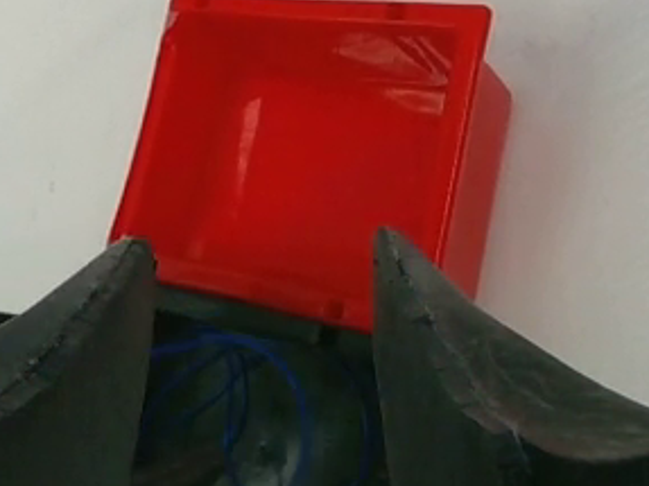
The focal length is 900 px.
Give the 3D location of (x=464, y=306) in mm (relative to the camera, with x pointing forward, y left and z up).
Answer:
(111, -17, -7)

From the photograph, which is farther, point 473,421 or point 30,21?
point 30,21

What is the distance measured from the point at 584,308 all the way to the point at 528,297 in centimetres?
2.2

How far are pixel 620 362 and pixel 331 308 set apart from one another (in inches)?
4.64

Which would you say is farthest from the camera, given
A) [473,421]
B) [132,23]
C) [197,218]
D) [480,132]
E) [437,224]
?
[132,23]

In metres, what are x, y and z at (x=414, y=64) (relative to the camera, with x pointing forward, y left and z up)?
(0.373, -0.038, 0.075)

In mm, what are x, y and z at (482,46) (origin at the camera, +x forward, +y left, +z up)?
(315, -56, 70)

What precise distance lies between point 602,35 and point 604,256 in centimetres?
9.4

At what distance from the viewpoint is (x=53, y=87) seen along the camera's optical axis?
497 millimetres

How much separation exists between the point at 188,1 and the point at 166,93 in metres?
0.046

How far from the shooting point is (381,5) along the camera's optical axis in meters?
0.337

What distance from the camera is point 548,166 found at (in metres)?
0.374

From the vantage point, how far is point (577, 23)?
14.92 inches

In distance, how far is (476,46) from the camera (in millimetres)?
314

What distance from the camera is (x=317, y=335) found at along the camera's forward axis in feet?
1.047

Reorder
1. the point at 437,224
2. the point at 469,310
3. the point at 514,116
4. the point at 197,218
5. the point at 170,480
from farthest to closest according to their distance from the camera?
1. the point at 197,218
2. the point at 514,116
3. the point at 437,224
4. the point at 170,480
5. the point at 469,310

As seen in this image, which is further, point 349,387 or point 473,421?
point 349,387

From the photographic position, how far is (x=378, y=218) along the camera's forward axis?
0.398 m

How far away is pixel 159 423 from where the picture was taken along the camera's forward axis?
0.426 metres

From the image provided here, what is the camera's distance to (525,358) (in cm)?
9.5

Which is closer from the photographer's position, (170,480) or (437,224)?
(170,480)

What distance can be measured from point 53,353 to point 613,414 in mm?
55

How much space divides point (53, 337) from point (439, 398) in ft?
0.141
